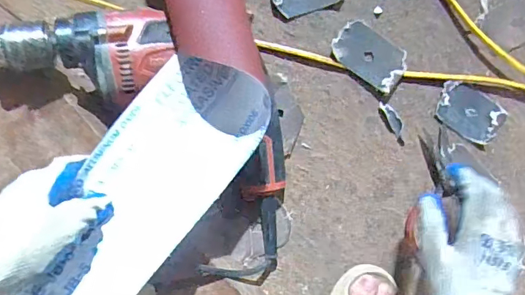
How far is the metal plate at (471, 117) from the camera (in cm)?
47.1
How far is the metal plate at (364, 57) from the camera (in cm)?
46.0
